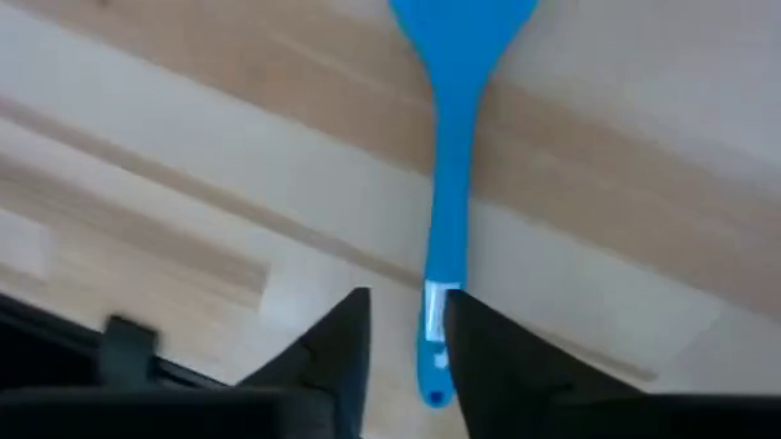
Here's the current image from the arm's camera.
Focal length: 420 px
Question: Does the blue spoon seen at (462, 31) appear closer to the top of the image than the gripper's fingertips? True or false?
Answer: true

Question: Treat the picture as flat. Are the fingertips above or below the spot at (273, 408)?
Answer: above

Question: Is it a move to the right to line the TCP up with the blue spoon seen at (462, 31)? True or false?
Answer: true

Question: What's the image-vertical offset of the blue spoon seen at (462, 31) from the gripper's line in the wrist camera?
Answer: 7 cm up

